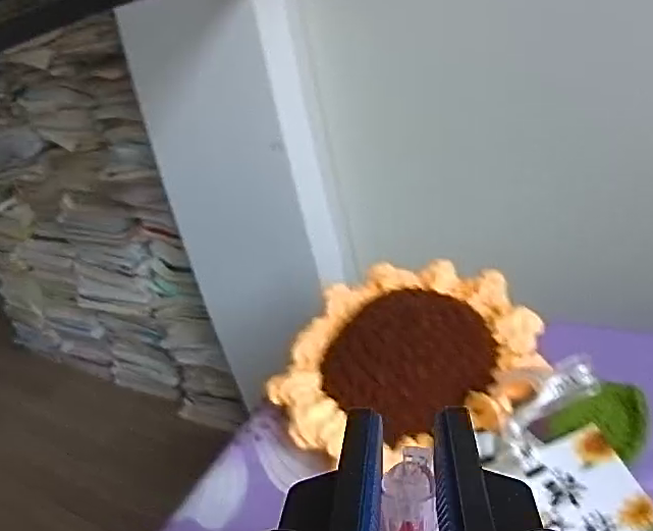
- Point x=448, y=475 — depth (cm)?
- Roughly 9.6 centimetres.
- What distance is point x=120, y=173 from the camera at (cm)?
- It's 103.0 centimetres away.
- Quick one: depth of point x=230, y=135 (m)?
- The camera is 0.771 metres from point x=230, y=135.
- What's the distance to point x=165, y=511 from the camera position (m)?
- That's 1.092 metres.
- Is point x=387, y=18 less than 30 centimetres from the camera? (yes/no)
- No.
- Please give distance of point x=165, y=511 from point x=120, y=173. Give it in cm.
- 61.5 centimetres or so.
